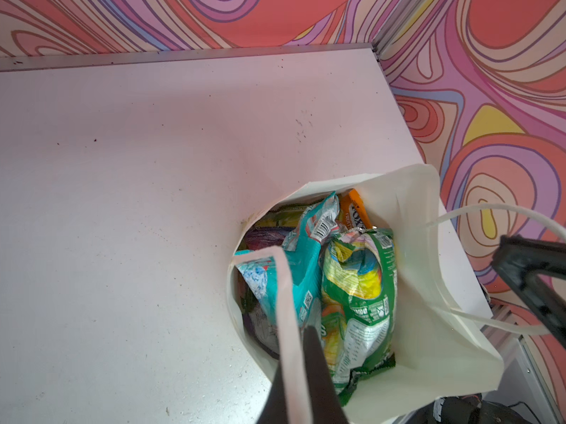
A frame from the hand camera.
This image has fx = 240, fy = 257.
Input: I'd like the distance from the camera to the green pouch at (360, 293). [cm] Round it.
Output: 19 cm.
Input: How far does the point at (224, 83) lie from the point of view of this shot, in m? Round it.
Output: 0.46 m.
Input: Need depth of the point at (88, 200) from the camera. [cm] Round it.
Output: 35 cm.
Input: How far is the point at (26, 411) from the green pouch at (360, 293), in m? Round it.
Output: 0.39 m.
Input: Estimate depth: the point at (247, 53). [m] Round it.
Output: 0.50 m.
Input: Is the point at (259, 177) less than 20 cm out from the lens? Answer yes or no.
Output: No.
